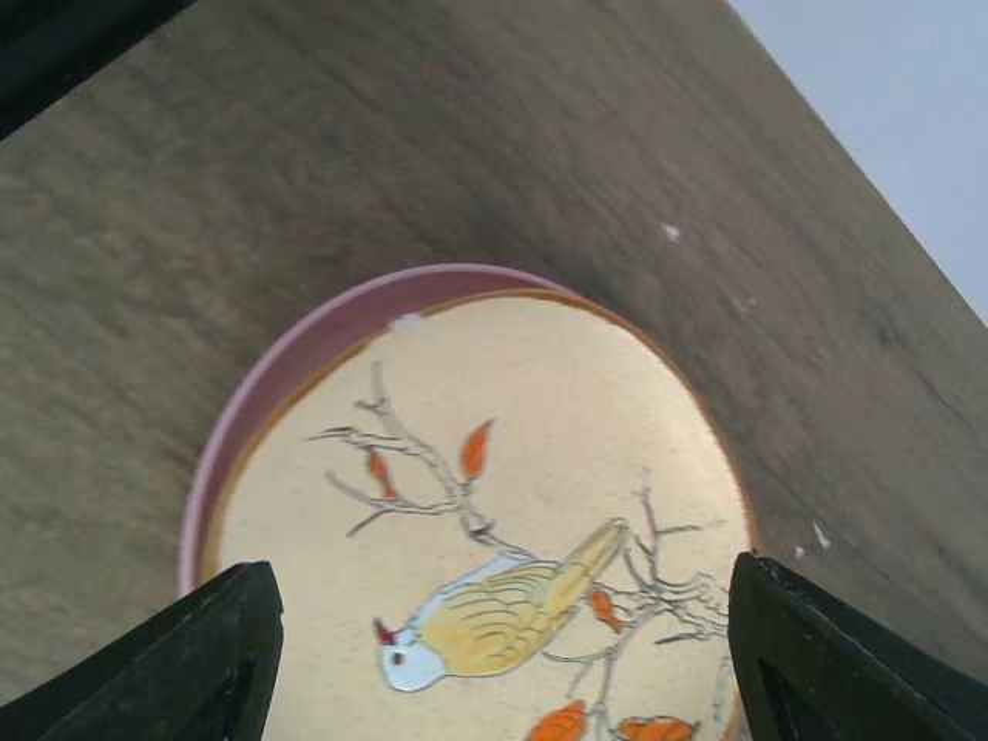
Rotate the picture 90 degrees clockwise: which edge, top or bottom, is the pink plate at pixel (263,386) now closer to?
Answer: top
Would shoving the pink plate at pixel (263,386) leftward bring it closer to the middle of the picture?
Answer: no
